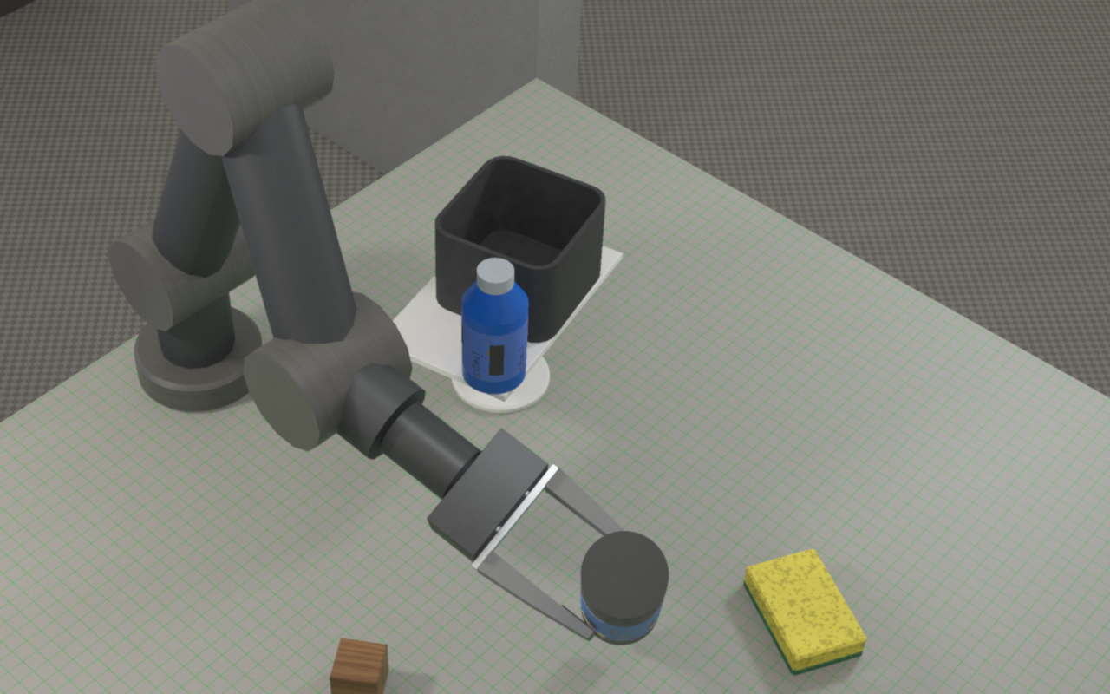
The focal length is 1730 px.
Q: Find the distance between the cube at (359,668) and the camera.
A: 4.4 feet
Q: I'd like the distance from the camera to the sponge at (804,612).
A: 4.6 feet
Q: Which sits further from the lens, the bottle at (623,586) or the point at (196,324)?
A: the point at (196,324)
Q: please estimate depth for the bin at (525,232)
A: 5.2 feet
